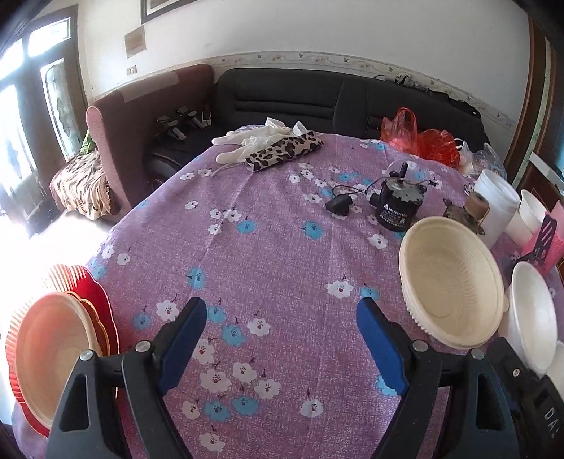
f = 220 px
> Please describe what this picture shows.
The picture shows black gripper parts in the foreground before a table with a purple floral cloth, on which there are pale containers, plastic bags and other small items, with a dark sofa behind it.
> From where this photo was taken, how far away is the dark sofa located at <318, 101> (inches)?
It's 44.7 inches away.
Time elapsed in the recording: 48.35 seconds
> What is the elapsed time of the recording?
48.35 seconds
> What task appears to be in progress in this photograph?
Possibly handling or sorting containers
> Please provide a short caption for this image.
A robotic gripper's view of a floral-covered table with assorted containers and household items.
> Are the camera and the cream bowl located at <452, 285> less than 4 inches apart? Return a boolean.
false
